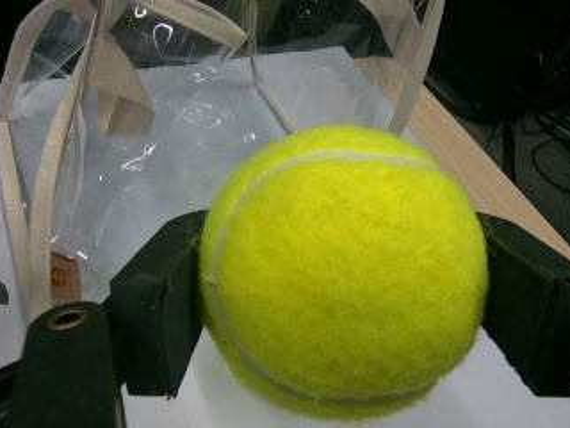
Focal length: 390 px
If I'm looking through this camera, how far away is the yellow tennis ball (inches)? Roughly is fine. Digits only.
3
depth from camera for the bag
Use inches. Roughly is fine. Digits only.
14
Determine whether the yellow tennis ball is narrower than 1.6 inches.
no
